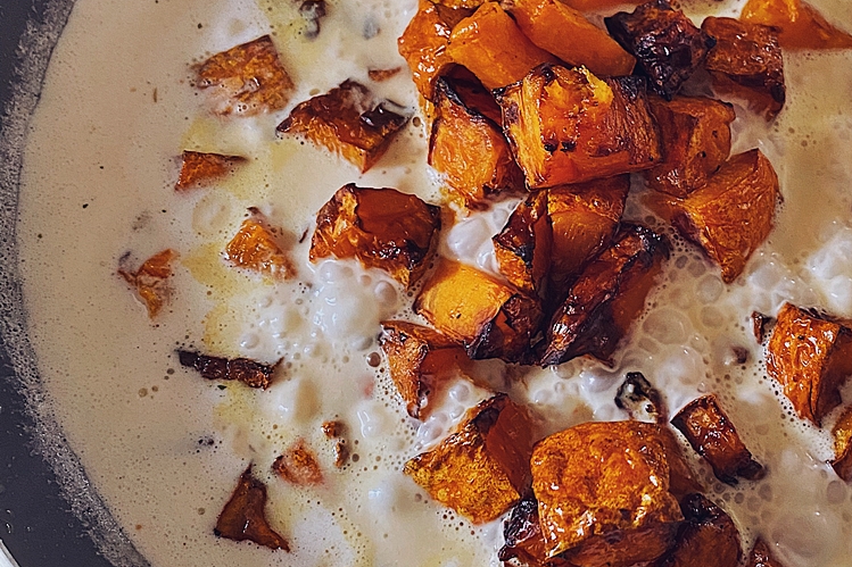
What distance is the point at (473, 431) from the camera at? Maybe 356 mm.
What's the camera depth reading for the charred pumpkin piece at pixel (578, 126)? Its depth is about 358 mm.
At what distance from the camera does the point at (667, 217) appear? About 386 mm from the camera.
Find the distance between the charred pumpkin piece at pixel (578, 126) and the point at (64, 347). ~136 mm
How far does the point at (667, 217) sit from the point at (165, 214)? Somewhere around 125 mm.
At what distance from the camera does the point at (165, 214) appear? 395 mm or so.
